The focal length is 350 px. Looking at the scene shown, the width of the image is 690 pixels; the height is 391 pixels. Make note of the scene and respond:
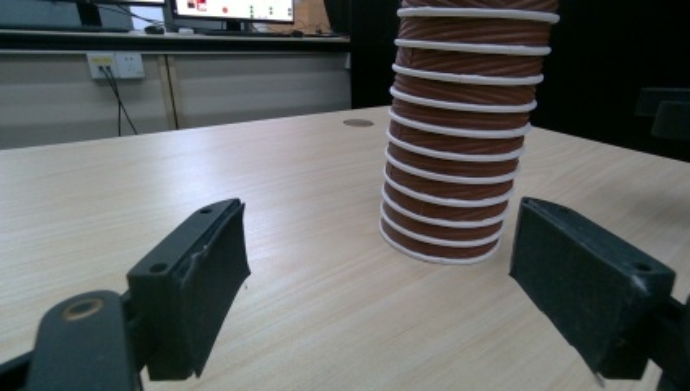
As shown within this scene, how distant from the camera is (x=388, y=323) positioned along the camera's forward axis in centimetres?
18.1

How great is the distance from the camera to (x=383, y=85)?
4.768ft

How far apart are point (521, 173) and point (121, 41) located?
56.13 inches

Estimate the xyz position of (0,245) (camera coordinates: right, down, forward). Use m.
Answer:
(-0.222, 0.032, 0.227)

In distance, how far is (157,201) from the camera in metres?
0.29

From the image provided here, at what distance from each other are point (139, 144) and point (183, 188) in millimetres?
155

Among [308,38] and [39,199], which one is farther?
[308,38]

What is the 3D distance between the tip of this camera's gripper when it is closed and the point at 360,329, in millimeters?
87

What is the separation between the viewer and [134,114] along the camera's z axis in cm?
139.5

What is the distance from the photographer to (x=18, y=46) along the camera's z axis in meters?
1.09

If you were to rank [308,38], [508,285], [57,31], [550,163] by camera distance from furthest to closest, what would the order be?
[308,38]
[57,31]
[550,163]
[508,285]

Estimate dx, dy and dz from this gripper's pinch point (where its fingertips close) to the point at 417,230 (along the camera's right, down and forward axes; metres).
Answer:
(0.036, 0.015, 0.112)

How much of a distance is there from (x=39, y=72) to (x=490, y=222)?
155.0cm

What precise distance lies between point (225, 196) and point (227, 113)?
140.4cm

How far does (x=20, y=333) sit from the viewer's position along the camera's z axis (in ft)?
0.55

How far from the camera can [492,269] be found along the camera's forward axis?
0.23 m

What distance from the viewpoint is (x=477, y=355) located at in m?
0.16

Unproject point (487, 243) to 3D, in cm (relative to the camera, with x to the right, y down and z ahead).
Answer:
(9.1, 3.1, 22.7)

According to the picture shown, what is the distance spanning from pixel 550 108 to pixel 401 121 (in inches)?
29.76

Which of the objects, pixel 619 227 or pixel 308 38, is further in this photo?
pixel 308 38

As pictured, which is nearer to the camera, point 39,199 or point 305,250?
point 305,250

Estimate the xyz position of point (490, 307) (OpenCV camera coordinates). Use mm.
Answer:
(80, 61, 193)

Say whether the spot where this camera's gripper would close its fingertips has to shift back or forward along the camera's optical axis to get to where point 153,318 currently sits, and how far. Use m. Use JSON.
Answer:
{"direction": "back", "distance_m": 0.047}

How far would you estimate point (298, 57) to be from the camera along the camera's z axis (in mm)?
1666

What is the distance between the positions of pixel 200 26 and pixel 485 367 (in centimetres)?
187.4

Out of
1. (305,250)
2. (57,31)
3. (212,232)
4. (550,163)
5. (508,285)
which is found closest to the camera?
(212,232)

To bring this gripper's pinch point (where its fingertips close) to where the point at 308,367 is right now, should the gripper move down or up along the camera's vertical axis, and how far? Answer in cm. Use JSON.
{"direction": "down", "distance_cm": 6.8}
